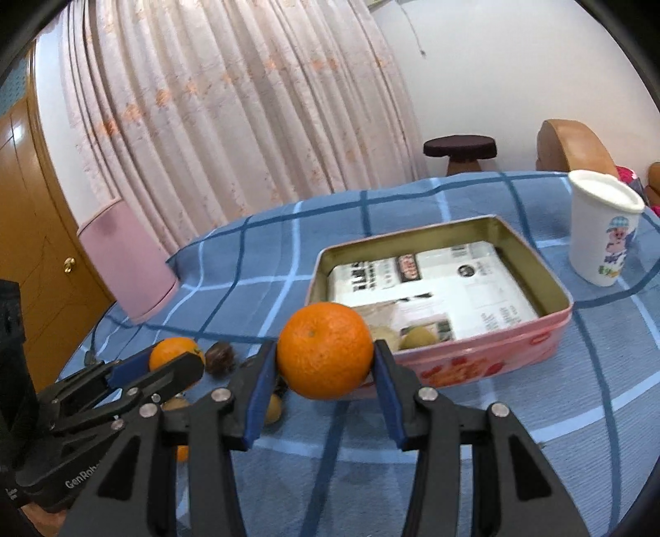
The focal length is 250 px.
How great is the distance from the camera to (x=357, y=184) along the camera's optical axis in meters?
1.65

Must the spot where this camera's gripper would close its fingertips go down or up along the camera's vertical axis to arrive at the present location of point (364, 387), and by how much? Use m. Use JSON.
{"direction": "down", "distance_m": 0.033}

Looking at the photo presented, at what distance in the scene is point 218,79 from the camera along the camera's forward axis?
2.809 ft

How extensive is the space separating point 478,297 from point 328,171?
1.41 meters

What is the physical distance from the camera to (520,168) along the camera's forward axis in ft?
5.19

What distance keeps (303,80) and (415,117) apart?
1358 millimetres

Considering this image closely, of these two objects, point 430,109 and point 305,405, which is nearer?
point 305,405

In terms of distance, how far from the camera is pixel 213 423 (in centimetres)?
6.1

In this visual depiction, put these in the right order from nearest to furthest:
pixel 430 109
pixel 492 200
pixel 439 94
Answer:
pixel 492 200
pixel 439 94
pixel 430 109

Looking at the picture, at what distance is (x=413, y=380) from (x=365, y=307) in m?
0.16

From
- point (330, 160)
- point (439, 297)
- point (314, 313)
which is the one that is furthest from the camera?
point (330, 160)

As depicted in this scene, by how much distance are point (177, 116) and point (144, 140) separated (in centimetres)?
18.0

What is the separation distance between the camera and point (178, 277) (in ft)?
1.60

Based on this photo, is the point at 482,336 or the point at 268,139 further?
the point at 268,139

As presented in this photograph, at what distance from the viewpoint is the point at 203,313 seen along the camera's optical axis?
0.34 m

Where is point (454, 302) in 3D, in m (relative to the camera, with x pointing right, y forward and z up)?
(0.120, 0.207, -0.017)

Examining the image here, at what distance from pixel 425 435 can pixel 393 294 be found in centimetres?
18.7

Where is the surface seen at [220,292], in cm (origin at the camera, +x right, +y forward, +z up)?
(-16.0, 37.2, -1.5)

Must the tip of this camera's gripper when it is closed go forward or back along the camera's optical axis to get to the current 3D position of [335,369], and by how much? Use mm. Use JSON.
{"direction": "back", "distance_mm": 31}

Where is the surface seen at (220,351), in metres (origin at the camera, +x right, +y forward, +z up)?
(-0.098, 0.224, -0.066)

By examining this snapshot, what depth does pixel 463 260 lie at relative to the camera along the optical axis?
24.1cm

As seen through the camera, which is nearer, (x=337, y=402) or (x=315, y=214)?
(x=337, y=402)

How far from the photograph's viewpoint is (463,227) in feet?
0.76

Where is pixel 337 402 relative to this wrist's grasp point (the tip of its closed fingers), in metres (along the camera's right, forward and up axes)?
(0.010, 0.043, -0.052)

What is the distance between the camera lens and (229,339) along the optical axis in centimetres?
27.2

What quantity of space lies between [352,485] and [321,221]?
31.4 cm

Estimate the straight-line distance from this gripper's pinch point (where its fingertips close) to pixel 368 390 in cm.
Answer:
5.6
